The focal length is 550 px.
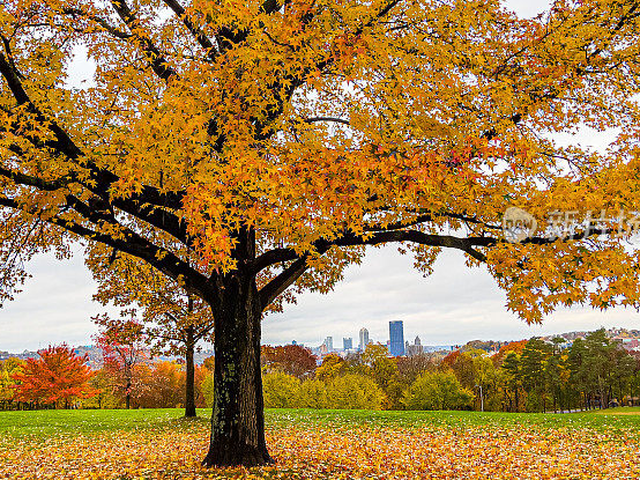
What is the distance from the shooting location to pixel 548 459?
12.7 m

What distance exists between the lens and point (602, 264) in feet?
23.0

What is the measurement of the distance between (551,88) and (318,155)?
14.5 ft

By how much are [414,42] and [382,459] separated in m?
8.81

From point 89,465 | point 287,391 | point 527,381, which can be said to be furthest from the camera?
point 527,381

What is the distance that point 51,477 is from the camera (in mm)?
11162

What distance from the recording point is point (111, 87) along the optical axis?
10.4m

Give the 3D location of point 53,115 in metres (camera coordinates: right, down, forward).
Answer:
(-4.28, -2.01, 8.64)

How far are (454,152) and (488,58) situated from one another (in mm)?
2810

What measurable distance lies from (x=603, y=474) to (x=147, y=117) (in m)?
10.7

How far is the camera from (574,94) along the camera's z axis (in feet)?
32.3

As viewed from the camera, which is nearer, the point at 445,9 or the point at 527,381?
the point at 445,9

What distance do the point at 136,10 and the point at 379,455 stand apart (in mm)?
11196

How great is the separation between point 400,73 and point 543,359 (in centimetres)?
6635

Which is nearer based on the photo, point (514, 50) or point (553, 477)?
point (514, 50)

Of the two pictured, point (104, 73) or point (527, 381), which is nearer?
point (104, 73)

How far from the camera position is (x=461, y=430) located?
17858 millimetres

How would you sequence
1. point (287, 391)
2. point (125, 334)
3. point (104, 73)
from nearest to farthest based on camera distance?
point (104, 73) < point (125, 334) < point (287, 391)

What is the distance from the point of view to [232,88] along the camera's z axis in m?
9.07

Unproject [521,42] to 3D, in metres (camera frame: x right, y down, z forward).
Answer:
(3.25, -3.20, 8.99)

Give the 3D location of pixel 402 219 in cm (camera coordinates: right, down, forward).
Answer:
(128, -33, 867)

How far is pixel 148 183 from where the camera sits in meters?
9.03

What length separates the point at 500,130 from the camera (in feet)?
27.7
